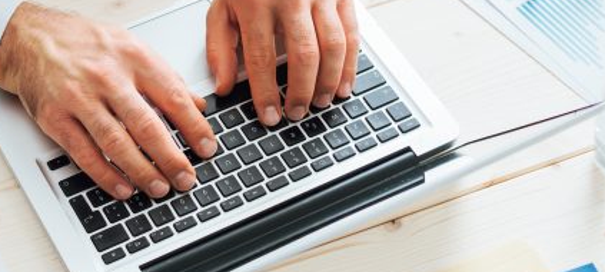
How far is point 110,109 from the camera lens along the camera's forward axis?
0.82m

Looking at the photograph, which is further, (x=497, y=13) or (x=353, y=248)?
(x=497, y=13)

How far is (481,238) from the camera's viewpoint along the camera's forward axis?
2.73ft

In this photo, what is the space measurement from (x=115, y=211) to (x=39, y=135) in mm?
115

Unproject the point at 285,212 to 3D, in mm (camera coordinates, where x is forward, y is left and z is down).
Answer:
(803, 15, 64)

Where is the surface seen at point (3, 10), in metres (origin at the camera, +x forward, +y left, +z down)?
(0.87, 0.28, -0.12)

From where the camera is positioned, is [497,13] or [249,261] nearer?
[249,261]

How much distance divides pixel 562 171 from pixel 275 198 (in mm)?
263

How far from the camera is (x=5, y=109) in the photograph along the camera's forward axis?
2.79 ft

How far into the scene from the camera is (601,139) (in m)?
0.89

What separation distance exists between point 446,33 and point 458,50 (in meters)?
0.02

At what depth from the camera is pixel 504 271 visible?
2.69 feet

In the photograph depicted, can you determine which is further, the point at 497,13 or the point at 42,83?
the point at 497,13

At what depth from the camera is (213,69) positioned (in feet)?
2.86

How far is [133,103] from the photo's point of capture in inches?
31.8

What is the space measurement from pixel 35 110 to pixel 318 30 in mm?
265

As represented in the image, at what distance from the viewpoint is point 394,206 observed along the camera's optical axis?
2.74 ft

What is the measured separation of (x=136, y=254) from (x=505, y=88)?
15.2 inches

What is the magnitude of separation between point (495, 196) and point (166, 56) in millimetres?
321

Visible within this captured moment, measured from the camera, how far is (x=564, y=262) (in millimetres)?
832

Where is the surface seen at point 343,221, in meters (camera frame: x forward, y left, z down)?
(0.82, -0.03, 0.07)
